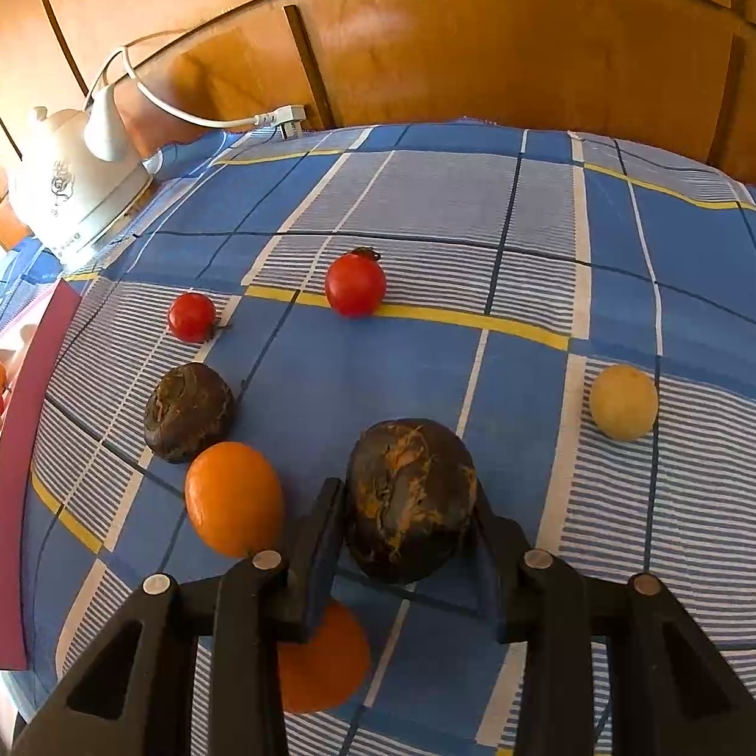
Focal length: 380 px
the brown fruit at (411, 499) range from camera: 0.090 meters
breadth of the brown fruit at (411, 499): 0.035 meters
